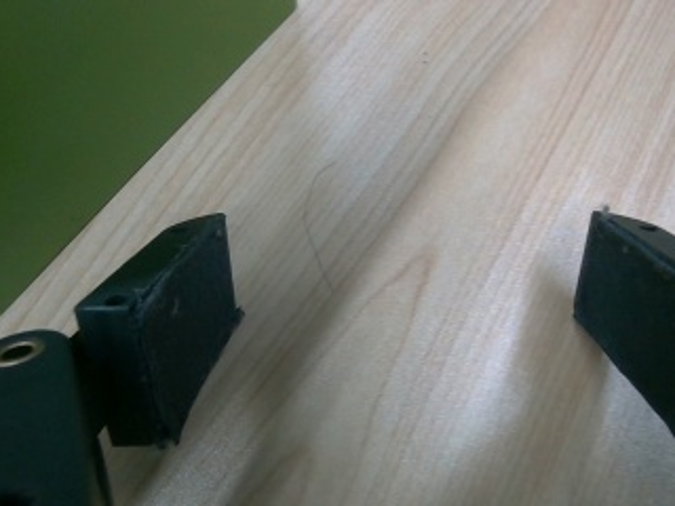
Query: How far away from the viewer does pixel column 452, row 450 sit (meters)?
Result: approx. 0.092 meters
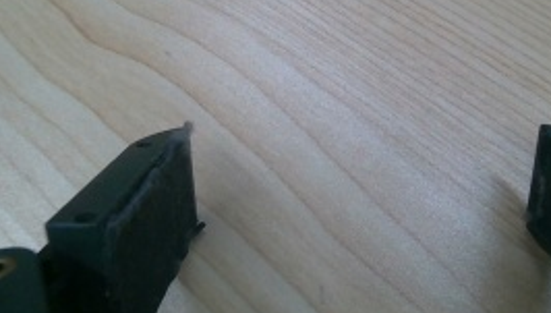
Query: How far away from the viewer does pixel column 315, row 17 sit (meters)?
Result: approx. 0.152 meters
